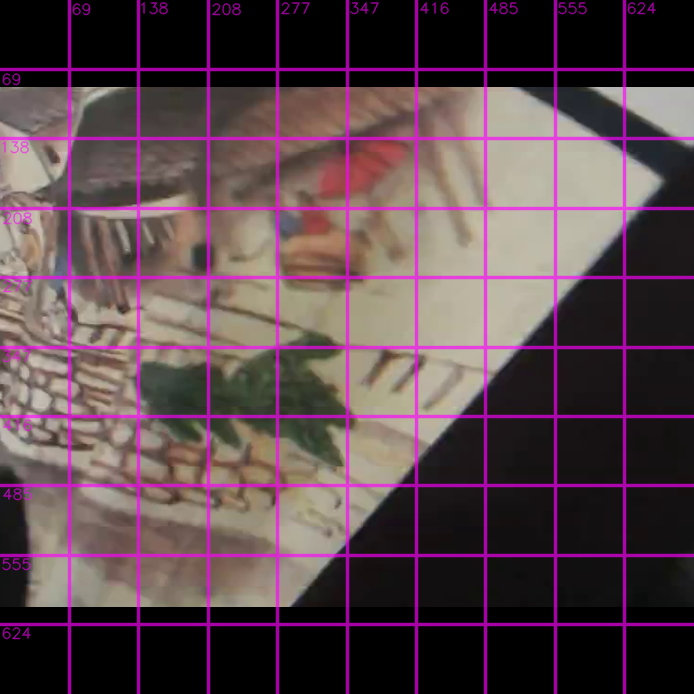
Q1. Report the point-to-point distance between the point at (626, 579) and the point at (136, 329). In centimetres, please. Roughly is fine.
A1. 10 cm

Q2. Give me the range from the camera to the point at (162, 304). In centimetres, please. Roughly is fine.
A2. 16 cm

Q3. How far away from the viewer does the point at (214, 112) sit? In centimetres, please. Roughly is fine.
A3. 15 cm

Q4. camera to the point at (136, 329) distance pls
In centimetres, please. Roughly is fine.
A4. 16 cm

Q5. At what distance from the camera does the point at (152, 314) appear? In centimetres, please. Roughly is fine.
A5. 16 cm

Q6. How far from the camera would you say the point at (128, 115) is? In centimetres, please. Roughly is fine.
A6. 17 cm

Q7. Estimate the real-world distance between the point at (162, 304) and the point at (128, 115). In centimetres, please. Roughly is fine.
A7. 4 cm

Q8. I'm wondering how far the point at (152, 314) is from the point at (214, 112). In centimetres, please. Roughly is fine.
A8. 4 cm

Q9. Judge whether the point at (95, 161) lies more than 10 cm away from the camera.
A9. yes

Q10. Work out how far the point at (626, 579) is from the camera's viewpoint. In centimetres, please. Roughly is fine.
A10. 10 cm

